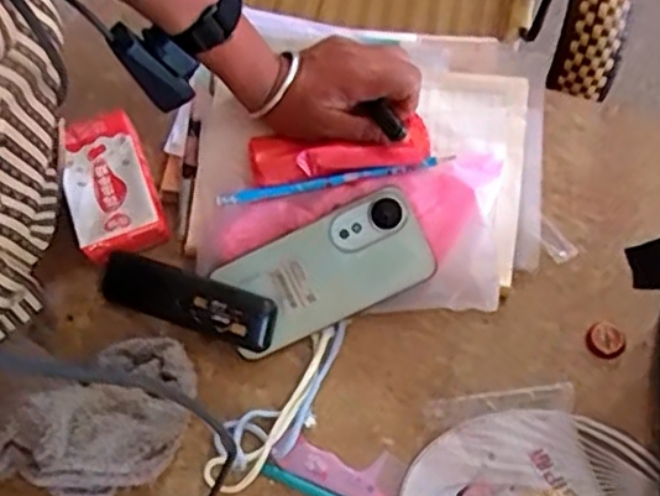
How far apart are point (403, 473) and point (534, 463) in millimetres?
95

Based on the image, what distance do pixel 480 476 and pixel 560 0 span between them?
0.565 metres

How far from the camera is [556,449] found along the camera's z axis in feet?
1.849

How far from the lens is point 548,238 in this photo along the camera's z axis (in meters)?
0.627

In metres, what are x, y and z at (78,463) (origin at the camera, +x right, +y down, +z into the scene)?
(-0.168, 0.143, 0.522)

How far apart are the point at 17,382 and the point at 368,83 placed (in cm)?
33.2

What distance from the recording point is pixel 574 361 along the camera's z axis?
592 millimetres

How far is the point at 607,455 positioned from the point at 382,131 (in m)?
0.290

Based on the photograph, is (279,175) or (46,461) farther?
(279,175)

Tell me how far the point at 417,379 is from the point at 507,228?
0.138 meters

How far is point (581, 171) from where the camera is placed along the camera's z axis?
640 millimetres

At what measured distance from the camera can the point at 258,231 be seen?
59.4cm

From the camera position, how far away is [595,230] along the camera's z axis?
2.049 feet

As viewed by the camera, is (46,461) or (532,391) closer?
(46,461)

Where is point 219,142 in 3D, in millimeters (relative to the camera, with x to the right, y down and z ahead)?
(-89, -85, 633)

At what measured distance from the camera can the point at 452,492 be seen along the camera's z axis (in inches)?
21.83

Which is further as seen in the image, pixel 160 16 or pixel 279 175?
pixel 279 175

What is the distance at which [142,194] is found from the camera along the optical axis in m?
0.608

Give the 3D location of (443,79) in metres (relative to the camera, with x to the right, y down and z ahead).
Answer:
(0.094, -0.139, 0.647)

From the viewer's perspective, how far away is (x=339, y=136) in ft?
1.987

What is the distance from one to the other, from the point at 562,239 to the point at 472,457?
19.0 centimetres
